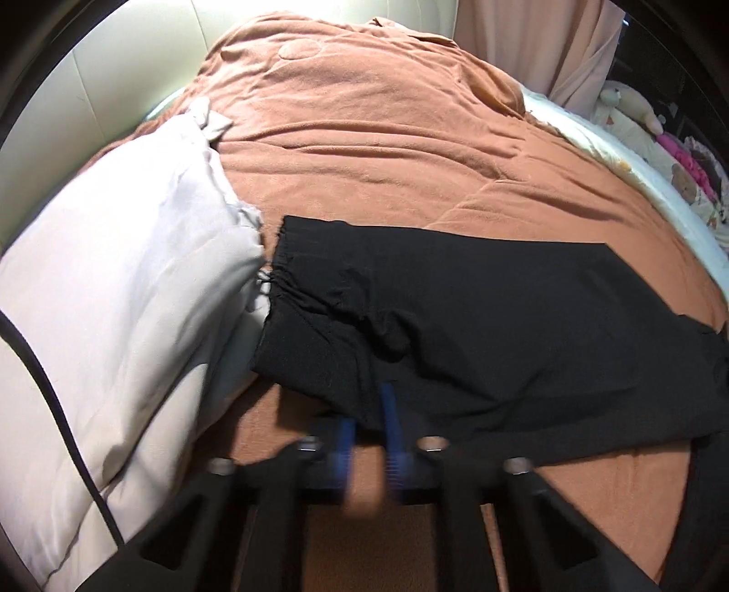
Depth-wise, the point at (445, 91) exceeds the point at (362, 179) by 102 mm.
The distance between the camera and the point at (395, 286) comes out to 149 mm.
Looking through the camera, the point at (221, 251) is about 83 mm away.
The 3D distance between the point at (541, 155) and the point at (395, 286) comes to 452 mm.
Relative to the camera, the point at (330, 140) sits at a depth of 260 mm.
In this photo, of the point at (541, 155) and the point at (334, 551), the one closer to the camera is the point at (334, 551).
